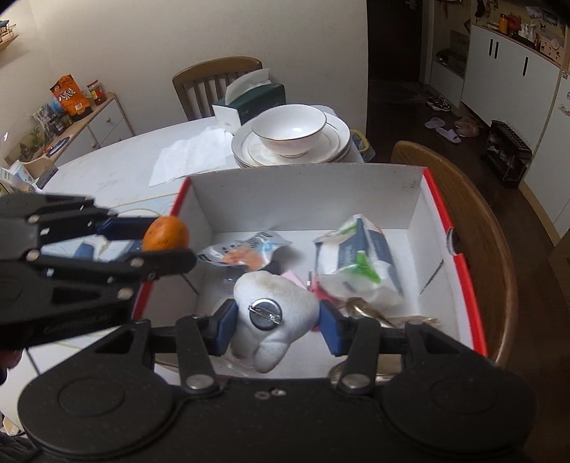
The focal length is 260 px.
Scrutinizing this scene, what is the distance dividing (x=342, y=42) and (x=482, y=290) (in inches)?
45.46

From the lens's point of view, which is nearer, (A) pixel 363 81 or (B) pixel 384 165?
(B) pixel 384 165

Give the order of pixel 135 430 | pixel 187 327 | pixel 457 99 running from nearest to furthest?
pixel 135 430 → pixel 187 327 → pixel 457 99

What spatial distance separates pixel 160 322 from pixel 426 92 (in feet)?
9.779

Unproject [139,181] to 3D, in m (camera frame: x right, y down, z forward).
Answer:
(-0.294, -0.132, 0.493)

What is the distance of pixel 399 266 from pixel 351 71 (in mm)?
1130

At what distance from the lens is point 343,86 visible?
1.100 m

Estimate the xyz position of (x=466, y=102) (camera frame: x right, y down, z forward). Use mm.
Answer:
(1630, -1228, 1627)

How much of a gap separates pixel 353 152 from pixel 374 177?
19.8 cm

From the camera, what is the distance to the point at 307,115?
15.37 inches

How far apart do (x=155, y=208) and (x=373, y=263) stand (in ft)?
1.222

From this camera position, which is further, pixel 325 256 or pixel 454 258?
pixel 325 256

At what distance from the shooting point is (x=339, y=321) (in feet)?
0.336

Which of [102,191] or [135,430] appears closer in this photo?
[135,430]

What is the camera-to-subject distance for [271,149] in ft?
1.264

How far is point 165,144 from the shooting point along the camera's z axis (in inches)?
22.23

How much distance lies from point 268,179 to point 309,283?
0.413 feet

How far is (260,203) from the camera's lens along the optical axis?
0.318 meters

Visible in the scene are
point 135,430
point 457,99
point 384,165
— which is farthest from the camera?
point 457,99

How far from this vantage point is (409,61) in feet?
6.819

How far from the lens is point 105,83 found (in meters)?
0.966

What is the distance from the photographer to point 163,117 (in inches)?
46.82

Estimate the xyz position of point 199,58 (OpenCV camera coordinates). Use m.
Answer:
(-0.362, -0.847, 0.957)
